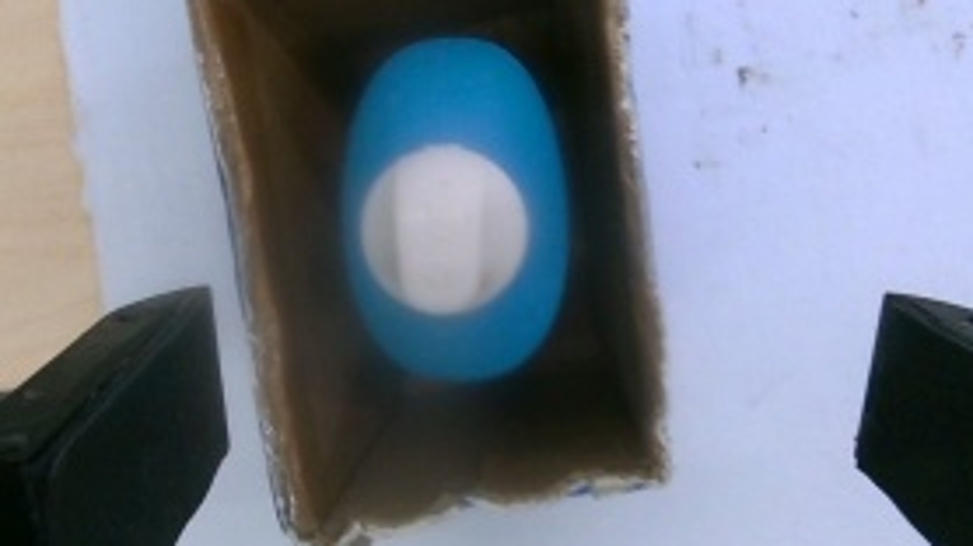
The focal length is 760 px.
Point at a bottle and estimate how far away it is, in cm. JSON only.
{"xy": [456, 211], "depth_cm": 14.1}
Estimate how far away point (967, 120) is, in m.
0.321
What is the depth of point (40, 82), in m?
0.372
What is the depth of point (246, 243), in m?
0.184
